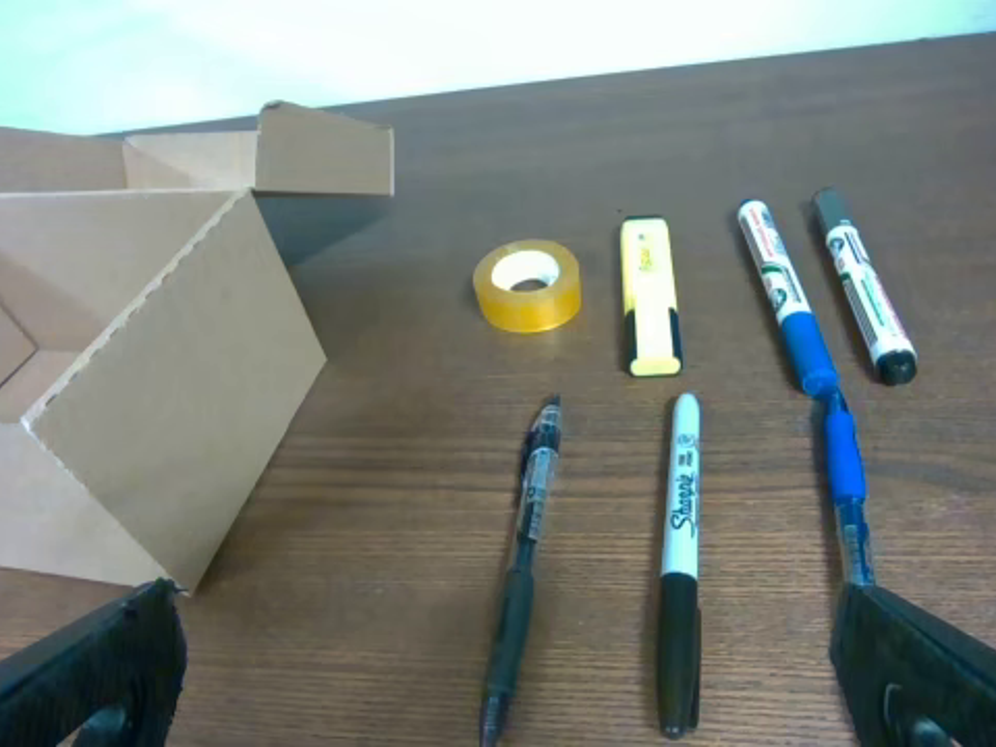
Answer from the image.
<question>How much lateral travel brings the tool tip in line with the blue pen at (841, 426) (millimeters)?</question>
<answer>From here, 125 mm to the right.</answer>
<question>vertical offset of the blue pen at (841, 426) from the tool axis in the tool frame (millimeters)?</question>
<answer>It's 56 mm down in the gripper's frame.</answer>
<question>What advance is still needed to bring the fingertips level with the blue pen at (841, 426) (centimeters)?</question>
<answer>15.7 cm from the fingertips.</answer>
